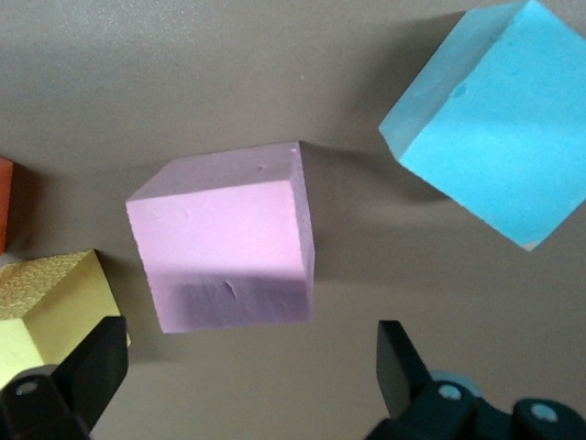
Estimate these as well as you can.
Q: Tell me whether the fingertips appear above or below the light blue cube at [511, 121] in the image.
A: below
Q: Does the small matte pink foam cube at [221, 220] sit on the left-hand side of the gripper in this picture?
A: yes
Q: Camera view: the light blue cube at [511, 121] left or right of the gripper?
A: right
